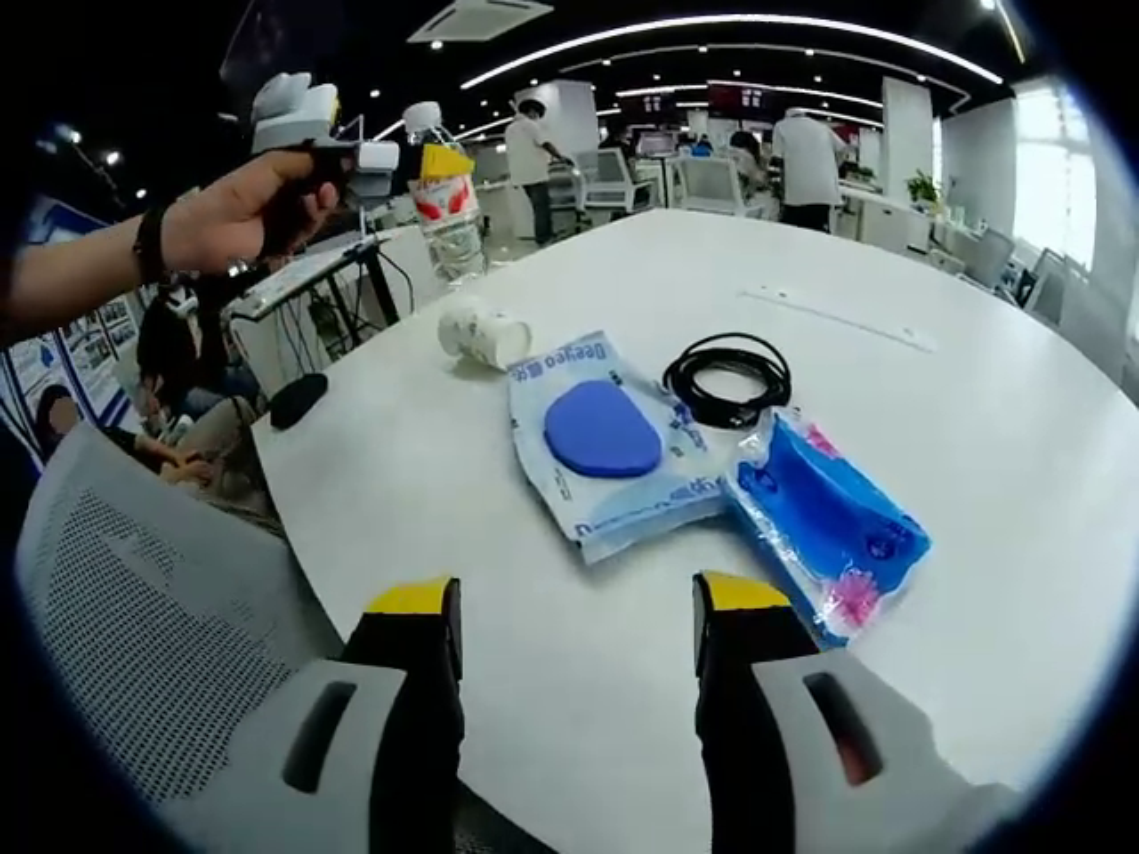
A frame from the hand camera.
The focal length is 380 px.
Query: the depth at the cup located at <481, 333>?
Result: Somewhere near 34.8 centimetres.
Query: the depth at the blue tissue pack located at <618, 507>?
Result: Somewhere near 22.1 centimetres.
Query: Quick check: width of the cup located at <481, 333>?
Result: That'd be about 5.3 centimetres.
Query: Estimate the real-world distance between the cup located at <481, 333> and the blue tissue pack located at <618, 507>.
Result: About 22.0 centimetres, straight-line.
